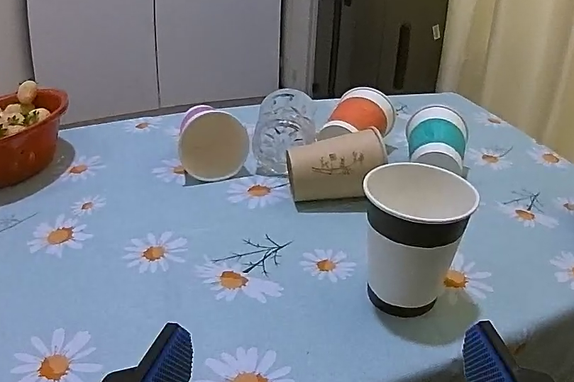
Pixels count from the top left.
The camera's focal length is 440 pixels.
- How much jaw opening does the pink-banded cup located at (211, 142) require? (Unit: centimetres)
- 7.6 centimetres
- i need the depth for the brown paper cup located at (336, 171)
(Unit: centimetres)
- 39.8 centimetres
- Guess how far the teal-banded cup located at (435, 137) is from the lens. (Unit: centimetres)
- 44.2 centimetres
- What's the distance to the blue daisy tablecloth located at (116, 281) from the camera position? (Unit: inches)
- 12.3 inches
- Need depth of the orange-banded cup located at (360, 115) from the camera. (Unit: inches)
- 19.1 inches
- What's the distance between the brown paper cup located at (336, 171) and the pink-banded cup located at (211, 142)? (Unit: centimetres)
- 13.5 centimetres
